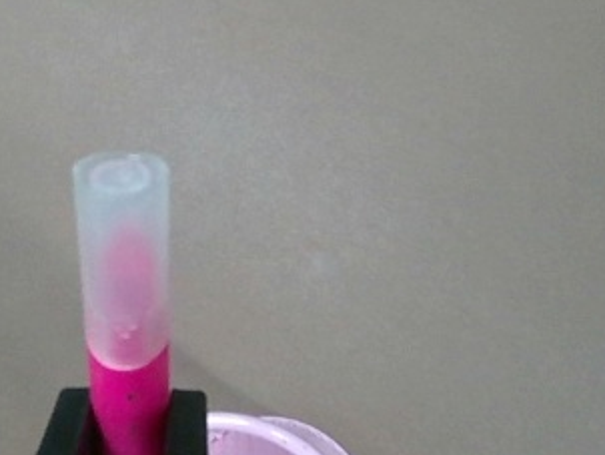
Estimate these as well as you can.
Input: Any idea how far the pink marker @ <127, 381> is from the point at <55, 393> (cm)? Just the number.
Output: 21.0
Input: How much larger is the depth of the point at <413, 193> than that of the pink marker @ <127, 381> (cm)? Just the number.
Output: 19.1
Input: From where this photo was taken, how far away is the point at <123, 327> (cm)? Just the number.
Output: 14.3
Input: What distance separates the point at <423, 251> from the camera (cm)? Just the number.
Output: 33.2
Input: Give an estimate of the distance between the point at <423, 251> and the point at <71, 305>. Measure in cm. Just the number.
Output: 15.6
Input: Could you estimate how far the point at <55, 393> is from the camera (cm)? Just the number.
Output: 33.7
